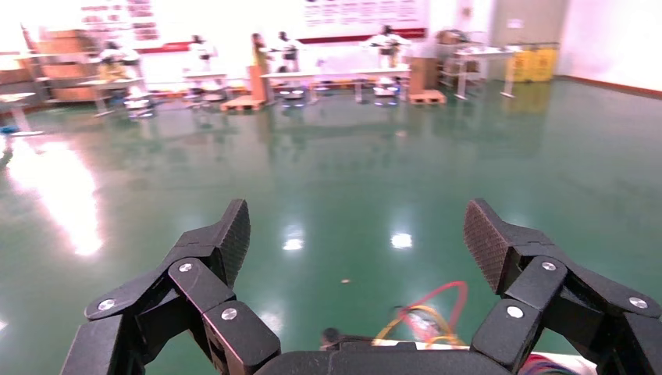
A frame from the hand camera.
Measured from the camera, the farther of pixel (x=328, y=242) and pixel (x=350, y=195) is pixel (x=350, y=195).
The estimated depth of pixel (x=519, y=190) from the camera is 3.13 m.
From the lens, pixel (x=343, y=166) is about 3.82 m away.
